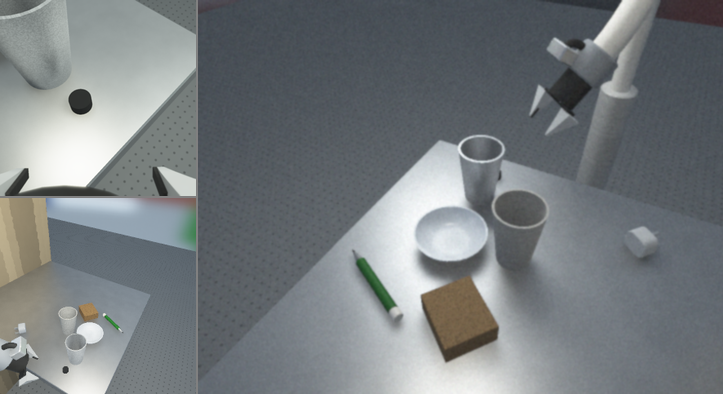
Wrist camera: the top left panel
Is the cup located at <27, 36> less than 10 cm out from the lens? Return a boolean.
False
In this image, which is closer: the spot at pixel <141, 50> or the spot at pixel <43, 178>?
The spot at pixel <43, 178>
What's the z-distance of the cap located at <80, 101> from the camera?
22.0 cm
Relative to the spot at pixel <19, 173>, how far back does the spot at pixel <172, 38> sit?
16.1 cm
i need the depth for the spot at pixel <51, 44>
18.5 cm
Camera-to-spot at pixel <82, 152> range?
20.8 cm
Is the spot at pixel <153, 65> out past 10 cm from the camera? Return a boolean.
True
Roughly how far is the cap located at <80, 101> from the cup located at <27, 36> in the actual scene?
7.9 cm
